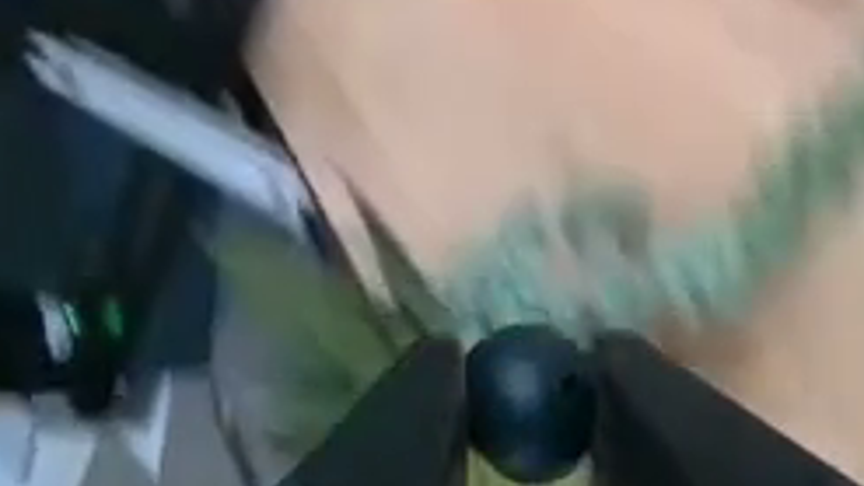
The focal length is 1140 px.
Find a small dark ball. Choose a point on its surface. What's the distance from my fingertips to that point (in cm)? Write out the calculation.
Where the fingertips would meet: pixel (540, 381), depth ≈ 10.9 cm
Small dark ball: pixel (529, 382), depth ≈ 10.4 cm
Ahead = object depth - fingertip depth = 10.4 - 10.9 = -0.5 cm
Right of the fingertips ≈ -0.1 cm
Down from the fingertips ≈ -0.1 cm
Distance = √(ahead² + right² + down²) = √((-0.5)² + (-0.1)² + (-0.1)²) = 0.5 cm
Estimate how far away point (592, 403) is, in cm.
10.5
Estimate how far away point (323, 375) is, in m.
0.322
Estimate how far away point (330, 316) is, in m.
0.319
